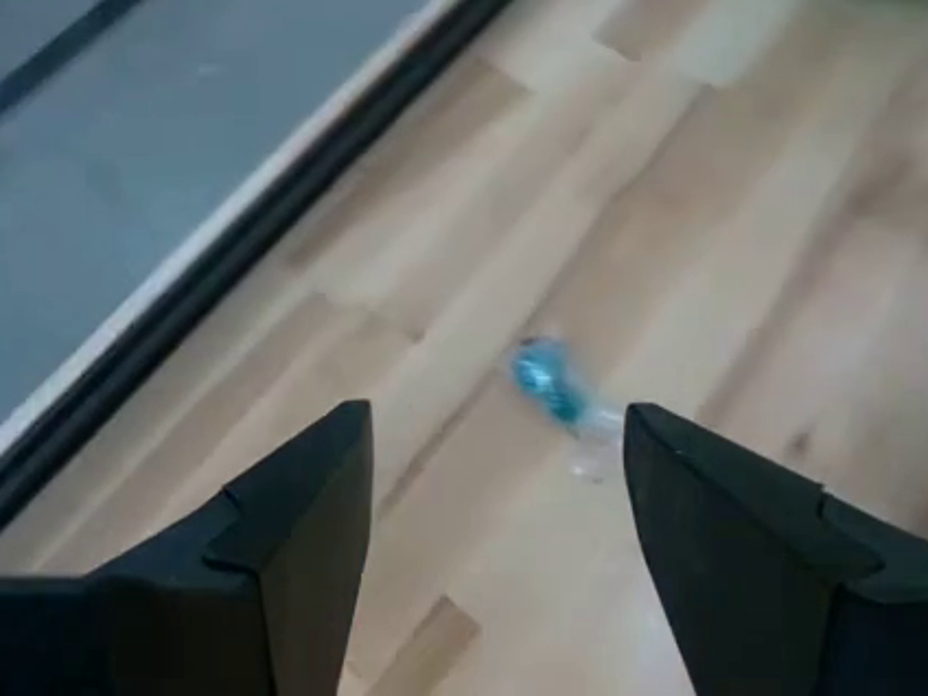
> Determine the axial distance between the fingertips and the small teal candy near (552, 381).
0.223 m
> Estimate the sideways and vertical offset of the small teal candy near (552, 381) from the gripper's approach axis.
0.046 m right / 0.099 m down
